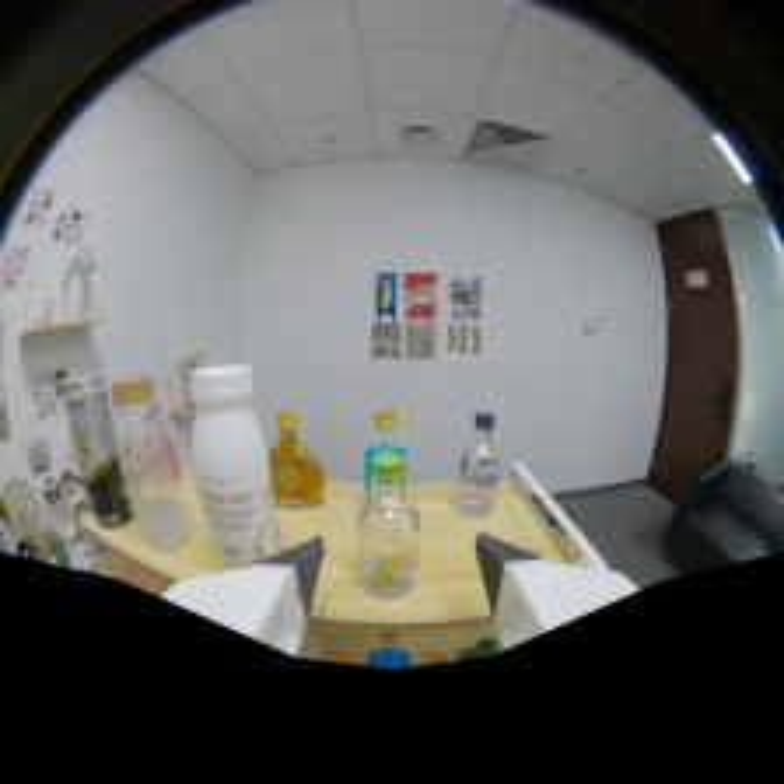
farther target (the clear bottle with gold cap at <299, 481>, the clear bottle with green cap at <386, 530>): the clear bottle with gold cap
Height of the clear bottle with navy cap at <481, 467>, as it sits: 9 cm
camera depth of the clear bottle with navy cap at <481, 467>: 26 cm
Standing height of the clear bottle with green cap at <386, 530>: 10 cm
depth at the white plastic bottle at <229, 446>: 15 cm
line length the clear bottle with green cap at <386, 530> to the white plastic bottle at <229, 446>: 10 cm
